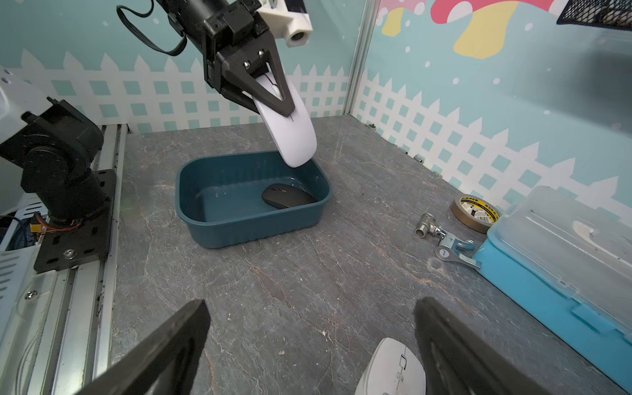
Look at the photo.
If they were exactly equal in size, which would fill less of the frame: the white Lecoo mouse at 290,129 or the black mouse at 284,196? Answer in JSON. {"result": "the black mouse"}
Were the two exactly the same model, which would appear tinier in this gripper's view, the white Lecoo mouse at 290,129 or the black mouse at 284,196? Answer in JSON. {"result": "the black mouse"}
